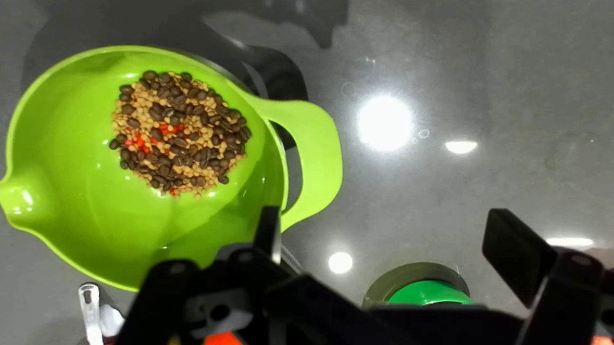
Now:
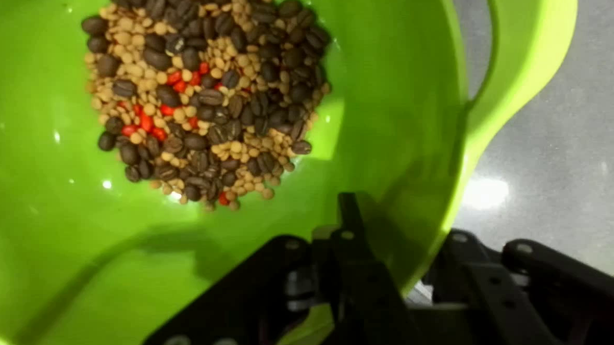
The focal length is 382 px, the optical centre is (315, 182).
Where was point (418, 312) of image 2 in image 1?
on the gripper
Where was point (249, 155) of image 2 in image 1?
[193, 175]
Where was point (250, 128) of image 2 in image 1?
[197, 162]
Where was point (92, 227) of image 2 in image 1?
[99, 202]
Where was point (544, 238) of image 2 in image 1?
[359, 247]
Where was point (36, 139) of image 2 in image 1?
[72, 152]
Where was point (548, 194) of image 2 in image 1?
[365, 224]
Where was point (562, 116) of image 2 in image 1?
[380, 186]
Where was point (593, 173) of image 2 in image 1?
[393, 218]
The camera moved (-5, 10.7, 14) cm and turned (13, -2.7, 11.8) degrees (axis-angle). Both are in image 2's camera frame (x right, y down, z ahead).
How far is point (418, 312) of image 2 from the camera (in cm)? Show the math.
In image 1: it moves with the camera, so can't triangulate
Estimated depth ≈ 9.4 cm
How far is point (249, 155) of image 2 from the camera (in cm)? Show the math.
In image 1: (193, 175)
Lens distortion: small
Corrected for the turn = (193, 175) rotated by (-13, 2.7, -11.8) degrees = (219, 286)
Disparity in y = 286 − 155 = 131 px
Pixels from centre = 286 − 182 = 104 px
Depth = (focal length × move down − pixels from centre × move ahead) ÷ disparity = (382 × 10.7 − 104 × 14) ÷ 131 = (4087.4 − 1456) ÷ 131 = 2631.4 ÷ 131 = 20.1 cm
